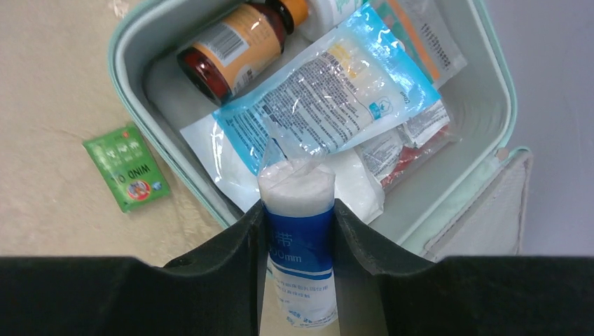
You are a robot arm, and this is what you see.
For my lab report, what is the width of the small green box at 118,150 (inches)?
1.4in
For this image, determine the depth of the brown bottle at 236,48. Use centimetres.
20.0cm
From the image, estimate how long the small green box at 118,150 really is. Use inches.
2.1in
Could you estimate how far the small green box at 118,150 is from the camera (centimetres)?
20.8cm
